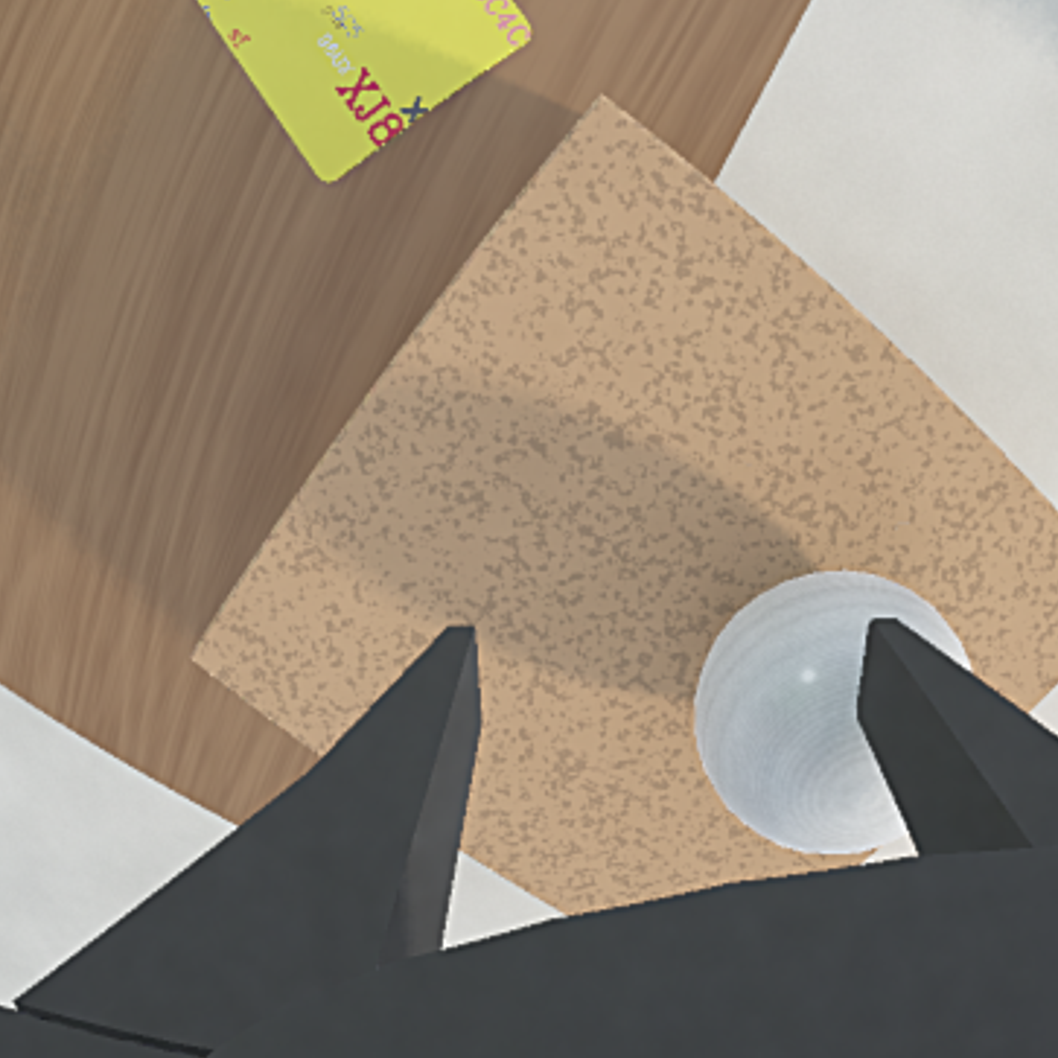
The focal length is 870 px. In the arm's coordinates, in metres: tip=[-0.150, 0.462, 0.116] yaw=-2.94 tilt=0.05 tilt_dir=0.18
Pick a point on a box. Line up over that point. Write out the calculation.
Box: pixel (633, 520)
Going straight down, the gripper lands at: (662, 546)
Error right in the image: about -0.005 m
Error up in the image: about 0.004 m
Image right, in the arm's axes = (cos(yaw), sin(yaw)) = (cos(-2.94), sin(-2.94)) = (-0.980, -0.200)
Image up, in the arm's axes = (-sin(yaw), cos(yaw)) = (0.200, -0.980)
Move = error right * image right + error up * image up = -0.005 * (-0.980, -0.200) + 0.004 * (0.200, -0.980) = (0.006, -0.003) m
New position = tip + move = (-0.150, 0.462) + (0.006, -0.003) = (-0.144, 0.459) m
Distance to move = sqrt(0.006^2 + (-0.003)^2) = 0.007 m
Lined up before moving (within 0.02 m)? 0.007 < 0.02, so yes
